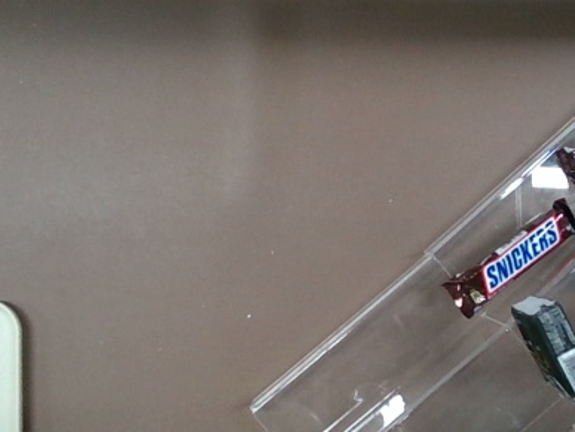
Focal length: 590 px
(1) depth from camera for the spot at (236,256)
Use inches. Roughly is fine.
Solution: 23 in
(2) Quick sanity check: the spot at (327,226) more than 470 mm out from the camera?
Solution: Yes
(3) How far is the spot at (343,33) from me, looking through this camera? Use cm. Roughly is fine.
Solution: 61 cm
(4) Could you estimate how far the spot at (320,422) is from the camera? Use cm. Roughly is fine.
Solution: 57 cm
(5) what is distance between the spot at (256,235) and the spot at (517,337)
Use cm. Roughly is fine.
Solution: 28 cm
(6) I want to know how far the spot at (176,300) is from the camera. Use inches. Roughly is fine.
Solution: 23 in
